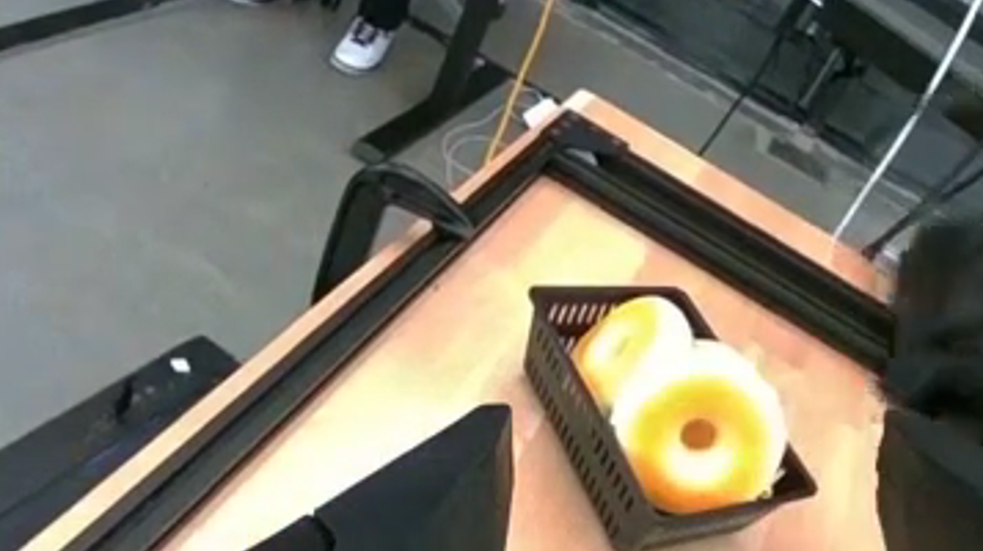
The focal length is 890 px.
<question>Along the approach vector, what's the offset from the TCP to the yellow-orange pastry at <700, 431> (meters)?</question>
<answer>~0.295m</answer>
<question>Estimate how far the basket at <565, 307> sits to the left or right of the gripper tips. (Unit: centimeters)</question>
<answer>3.6cm left</answer>
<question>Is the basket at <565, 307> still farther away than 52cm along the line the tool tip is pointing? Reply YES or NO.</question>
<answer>NO</answer>
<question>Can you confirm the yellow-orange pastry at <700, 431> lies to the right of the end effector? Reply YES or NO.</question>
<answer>YES</answer>
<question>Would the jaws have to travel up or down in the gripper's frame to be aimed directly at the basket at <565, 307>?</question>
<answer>down</answer>
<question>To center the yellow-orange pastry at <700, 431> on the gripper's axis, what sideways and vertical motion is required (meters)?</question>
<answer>0.034m right and 0.161m down</answer>
